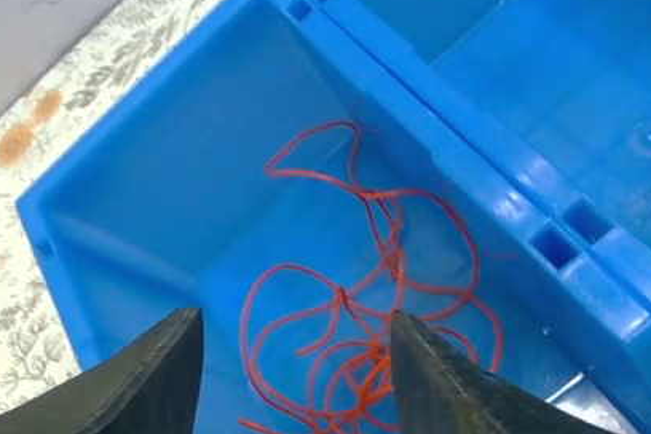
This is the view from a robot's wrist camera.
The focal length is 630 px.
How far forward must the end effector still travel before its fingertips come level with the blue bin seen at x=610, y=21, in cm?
Along the tool axis, the blue bin seen at x=610, y=21 sits beyond the tool tip by 19.3 cm.
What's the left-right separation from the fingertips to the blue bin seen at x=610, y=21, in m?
The sideways correction needed to align the end effector with the blue bin seen at x=610, y=21 is 0.148 m to the right.
